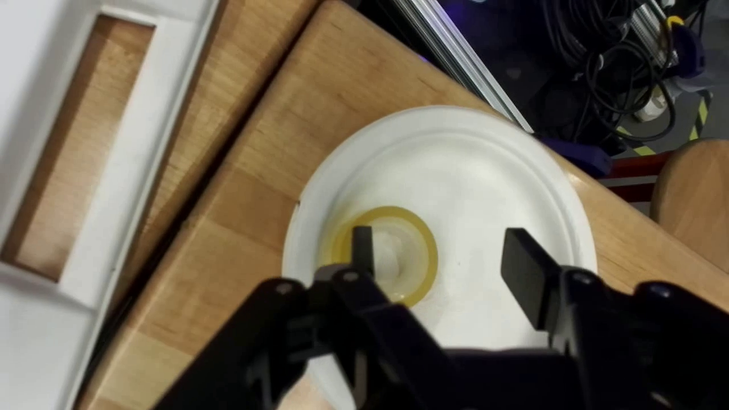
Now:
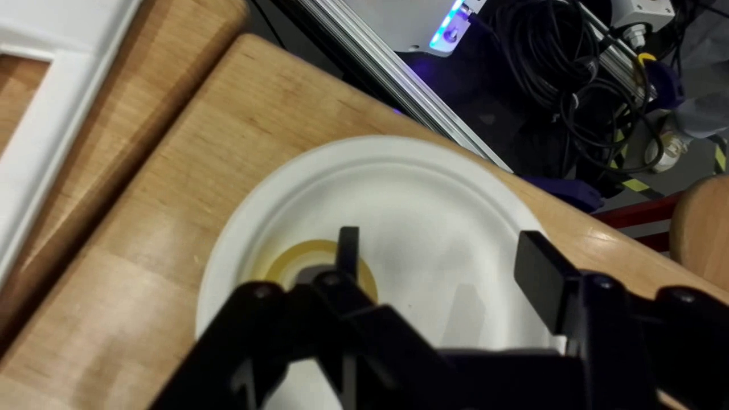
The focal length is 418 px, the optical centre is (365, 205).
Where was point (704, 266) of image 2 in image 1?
[677, 223]
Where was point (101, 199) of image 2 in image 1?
[202, 170]
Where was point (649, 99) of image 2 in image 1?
[669, 65]
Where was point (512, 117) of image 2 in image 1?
[537, 73]
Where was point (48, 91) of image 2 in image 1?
[155, 62]
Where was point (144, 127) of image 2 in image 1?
[239, 98]
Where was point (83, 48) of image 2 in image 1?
[189, 16]
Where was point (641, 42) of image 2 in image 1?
[671, 2]
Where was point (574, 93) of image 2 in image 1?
[601, 54]
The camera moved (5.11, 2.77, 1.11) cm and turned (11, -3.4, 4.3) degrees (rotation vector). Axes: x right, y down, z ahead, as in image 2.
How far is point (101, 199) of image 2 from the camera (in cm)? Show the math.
Same point in image 1: (202, 170)
Lens distortion: small
Corrected for the turn = (202, 170) rotated by (-11, 3.4, -4.3) degrees = (230, 262)
Parallax in x = 230 - 101 = 129 px
Pixels from centre = 230 - 365 = -135 px
Depth = (focal length * move right - pixels from centre * move ahead) / parallax = (418 * 5.11 - (-135) * 1.11) / 129 = (2135.98 - (-149.85)) / 129 = 2285.83 / 129 = 17.7 cm
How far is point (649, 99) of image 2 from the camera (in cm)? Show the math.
Same point in image 1: (669, 65)
Lens distortion: small
Corrected for the turn = (669, 65) rotated by (-11, 3.4, -4.3) degrees = (683, 123)
Parallax in x = 683 - 649 = 34 px
Pixels from centre = 683 - 365 = 318 px
Depth = (focal length * move right - pixels from centre * move ahead) / parallax = (418 * 5.11 - 318 * 1.11) / 34 = (2135.98 - 352.98) / 34 = 1783 / 34 = 52.4 cm
